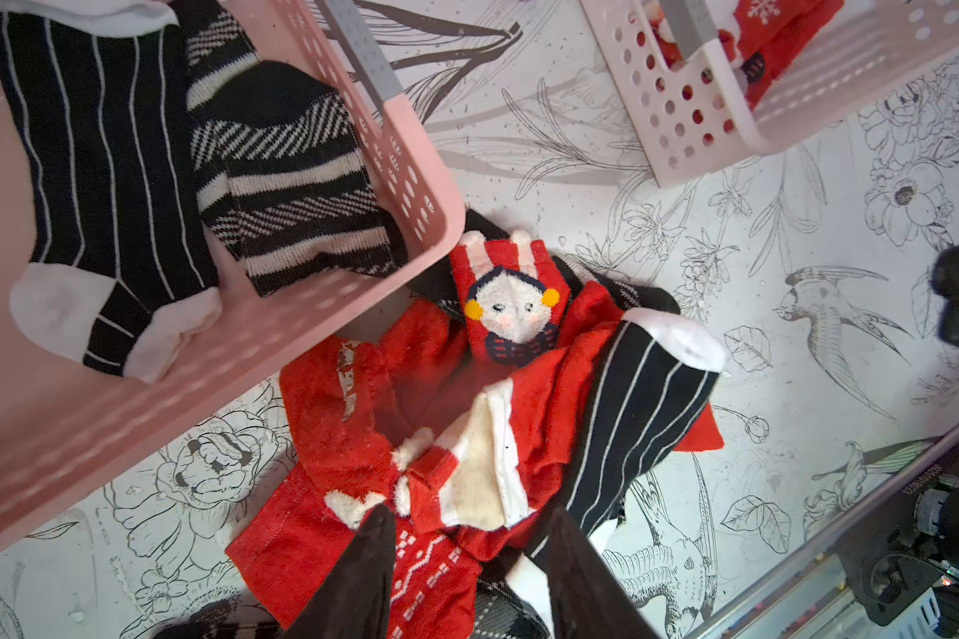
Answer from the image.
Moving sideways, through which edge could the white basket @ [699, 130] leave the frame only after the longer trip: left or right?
left
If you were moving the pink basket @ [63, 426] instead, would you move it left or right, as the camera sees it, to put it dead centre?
right
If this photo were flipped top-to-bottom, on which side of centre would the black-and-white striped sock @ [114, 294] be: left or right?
left
